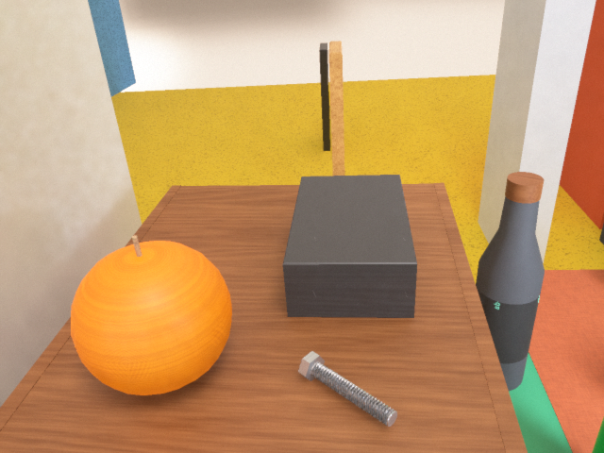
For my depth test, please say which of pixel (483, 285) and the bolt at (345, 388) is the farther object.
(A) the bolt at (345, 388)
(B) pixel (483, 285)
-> (B) pixel (483, 285)
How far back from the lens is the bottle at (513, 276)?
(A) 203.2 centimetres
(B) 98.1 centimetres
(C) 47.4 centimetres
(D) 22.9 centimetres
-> (C) 47.4 centimetres
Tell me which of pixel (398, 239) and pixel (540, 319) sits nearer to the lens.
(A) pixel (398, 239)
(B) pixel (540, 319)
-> (A) pixel (398, 239)
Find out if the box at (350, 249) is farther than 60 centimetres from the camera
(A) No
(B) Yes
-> (A) No
